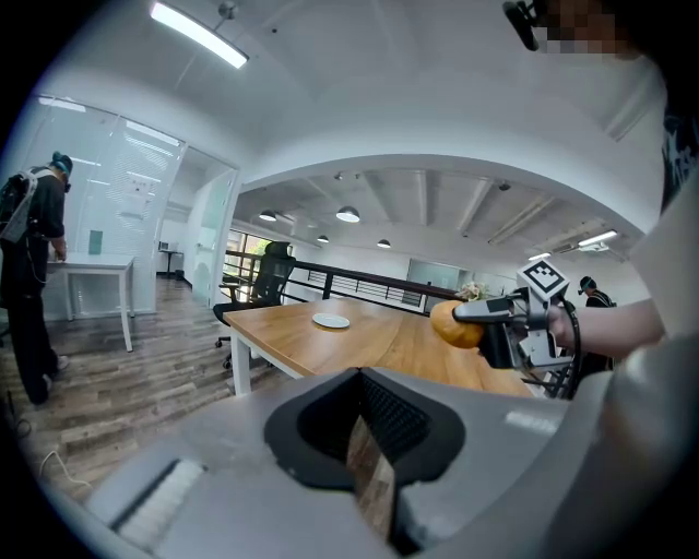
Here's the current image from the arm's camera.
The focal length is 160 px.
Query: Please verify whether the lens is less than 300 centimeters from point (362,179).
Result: No
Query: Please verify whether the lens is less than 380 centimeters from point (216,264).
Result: Yes
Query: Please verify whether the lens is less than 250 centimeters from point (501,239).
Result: No
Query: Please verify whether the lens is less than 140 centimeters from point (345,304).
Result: Yes
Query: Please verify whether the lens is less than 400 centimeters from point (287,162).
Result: Yes
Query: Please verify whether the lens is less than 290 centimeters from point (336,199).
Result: No
